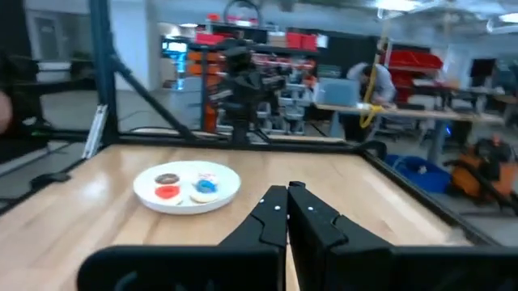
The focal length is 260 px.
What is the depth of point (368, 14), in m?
4.137
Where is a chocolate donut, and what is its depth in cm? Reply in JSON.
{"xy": [166, 179], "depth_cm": 49.8}
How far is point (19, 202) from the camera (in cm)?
42.5
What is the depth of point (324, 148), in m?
0.783
